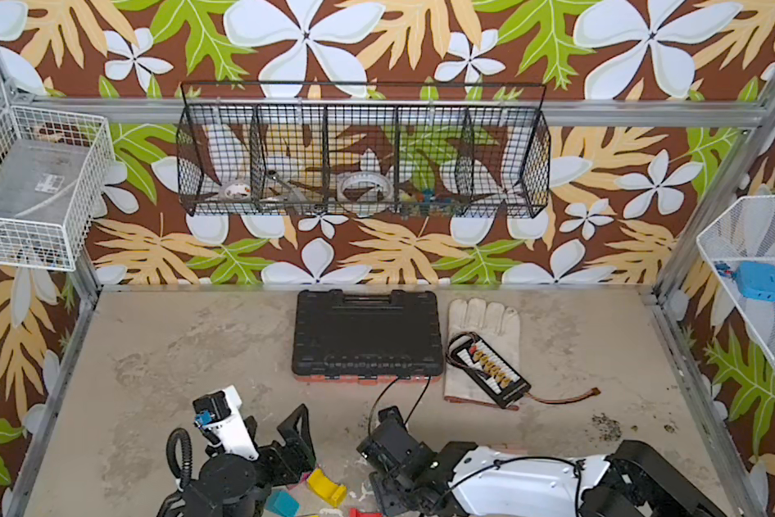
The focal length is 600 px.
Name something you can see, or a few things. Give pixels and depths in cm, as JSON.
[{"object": "black wire basket", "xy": [282, 149], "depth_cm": 99.4}, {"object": "blue plastic object", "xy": [757, 280], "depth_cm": 87.5}, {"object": "white tape roll", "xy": [353, 185], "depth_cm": 99.9}, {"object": "black plastic tool case", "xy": [396, 333], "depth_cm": 110.3}, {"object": "red black power cable", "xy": [595, 390], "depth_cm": 106.8}, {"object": "white work glove", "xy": [499, 327], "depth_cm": 114.9}]
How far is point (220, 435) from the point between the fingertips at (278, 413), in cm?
12.3
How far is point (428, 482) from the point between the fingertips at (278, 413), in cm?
22.7
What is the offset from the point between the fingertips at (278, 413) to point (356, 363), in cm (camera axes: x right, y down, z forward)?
10.8, -6.0, 24.9
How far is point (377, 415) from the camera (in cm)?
103.6
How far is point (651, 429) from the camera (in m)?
1.030
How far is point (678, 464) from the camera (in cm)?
98.5
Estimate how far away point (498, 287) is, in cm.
126.9
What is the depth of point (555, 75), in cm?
92.1
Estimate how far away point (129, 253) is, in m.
1.202
